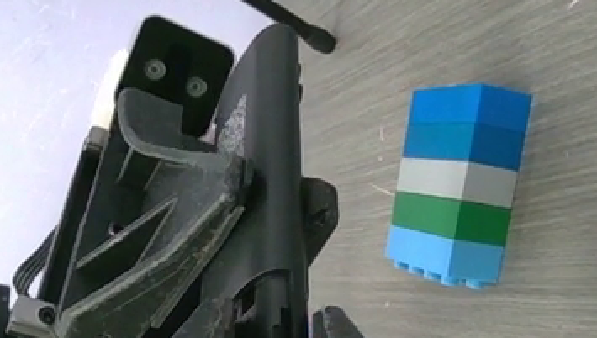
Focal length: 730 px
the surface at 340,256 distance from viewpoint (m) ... 0.540
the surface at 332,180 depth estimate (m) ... 0.575
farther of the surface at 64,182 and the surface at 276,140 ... surface at 64,182
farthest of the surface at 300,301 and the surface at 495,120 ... surface at 495,120
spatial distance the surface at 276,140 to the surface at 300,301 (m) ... 0.047
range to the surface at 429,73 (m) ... 0.467
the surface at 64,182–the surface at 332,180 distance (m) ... 0.307
